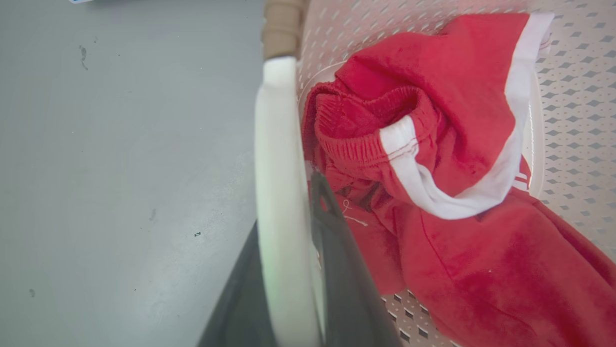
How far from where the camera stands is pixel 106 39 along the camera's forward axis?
0.364 meters

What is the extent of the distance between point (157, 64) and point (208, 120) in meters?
0.119

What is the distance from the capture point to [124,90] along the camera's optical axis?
370 millimetres

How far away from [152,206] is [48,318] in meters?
0.253

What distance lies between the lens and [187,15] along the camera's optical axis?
15.02 inches

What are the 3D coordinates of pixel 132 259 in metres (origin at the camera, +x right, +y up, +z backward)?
(-0.268, -0.131, -0.373)

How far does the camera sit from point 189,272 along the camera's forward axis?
0.380 m

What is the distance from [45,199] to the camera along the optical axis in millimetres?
363

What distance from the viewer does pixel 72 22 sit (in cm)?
35.5

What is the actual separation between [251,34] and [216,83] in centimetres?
10.2

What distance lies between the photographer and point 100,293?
37.2 cm

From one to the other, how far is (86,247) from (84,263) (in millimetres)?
26

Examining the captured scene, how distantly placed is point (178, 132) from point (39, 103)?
22.1 cm

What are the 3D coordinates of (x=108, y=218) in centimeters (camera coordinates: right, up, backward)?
(-30.3, -6.9, -36.8)

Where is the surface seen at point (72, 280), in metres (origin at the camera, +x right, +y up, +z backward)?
(-0.365, -0.166, -0.368)

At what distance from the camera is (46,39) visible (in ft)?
1.153

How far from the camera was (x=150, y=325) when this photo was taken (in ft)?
1.186

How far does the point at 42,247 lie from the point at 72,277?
0.067 meters
